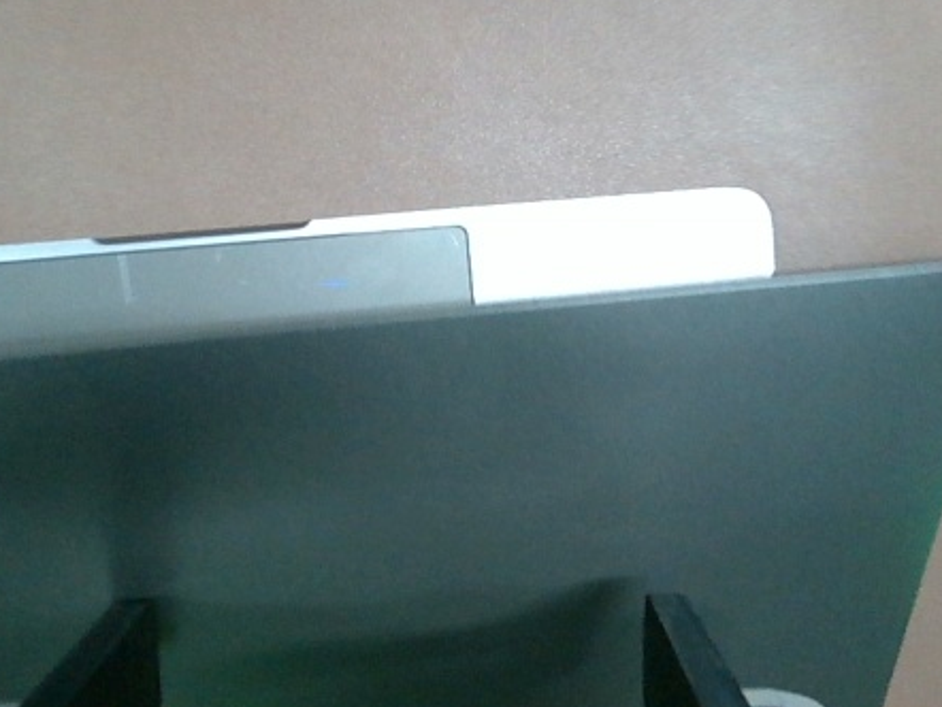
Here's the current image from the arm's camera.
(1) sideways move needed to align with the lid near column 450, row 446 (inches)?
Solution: right 0.4
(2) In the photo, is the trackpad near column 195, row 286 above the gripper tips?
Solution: yes
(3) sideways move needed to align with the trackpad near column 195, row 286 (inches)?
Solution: left 2.2
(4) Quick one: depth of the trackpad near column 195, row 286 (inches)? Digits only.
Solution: 8.3
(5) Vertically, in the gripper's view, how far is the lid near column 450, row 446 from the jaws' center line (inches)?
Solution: up 1.4
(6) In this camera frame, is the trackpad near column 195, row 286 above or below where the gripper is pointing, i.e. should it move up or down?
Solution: up
